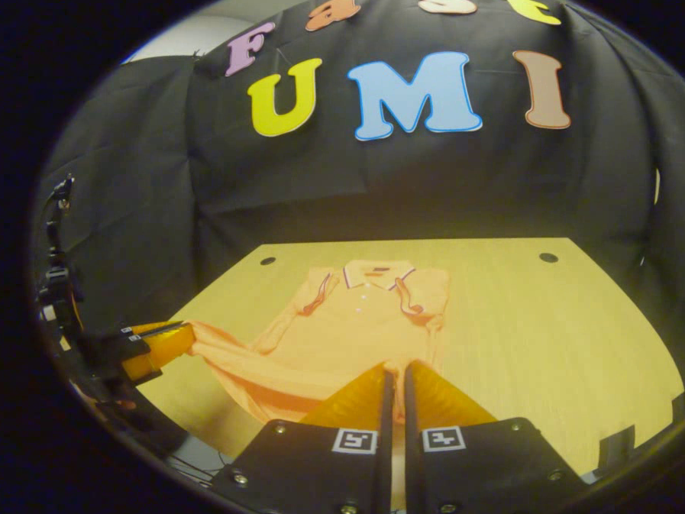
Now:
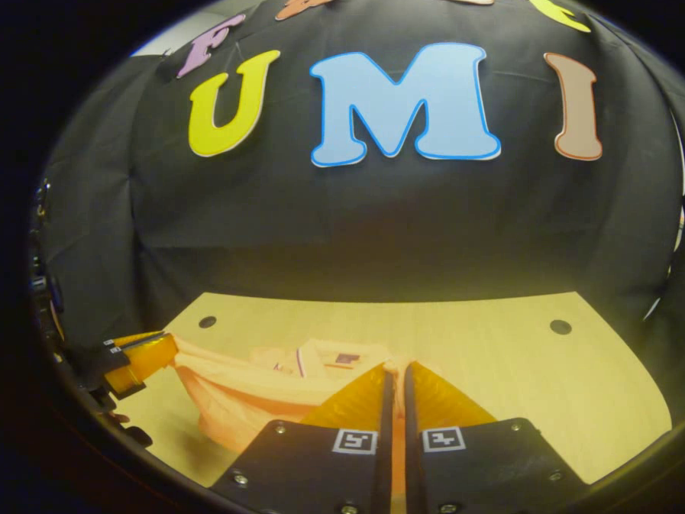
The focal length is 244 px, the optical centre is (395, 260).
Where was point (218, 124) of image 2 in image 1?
[279, 112]
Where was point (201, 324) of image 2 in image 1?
[262, 262]
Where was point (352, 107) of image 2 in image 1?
[381, 100]
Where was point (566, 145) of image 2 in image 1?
[535, 118]
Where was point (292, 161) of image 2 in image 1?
[341, 137]
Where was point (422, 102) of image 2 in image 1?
[428, 96]
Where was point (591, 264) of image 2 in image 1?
[576, 213]
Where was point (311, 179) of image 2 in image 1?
[355, 149]
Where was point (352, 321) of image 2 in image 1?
[385, 250]
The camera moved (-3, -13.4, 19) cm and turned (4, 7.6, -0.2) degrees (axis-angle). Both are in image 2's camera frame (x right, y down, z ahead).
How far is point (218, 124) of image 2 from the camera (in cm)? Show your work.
In image 1: (279, 112)
Lens distortion: too large to triangulate
Estimated depth ≈ 37.1 cm
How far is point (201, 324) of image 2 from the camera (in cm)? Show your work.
In image 1: (262, 262)
Lens distortion: too large to triangulate
Estimated depth ≈ 44.1 cm
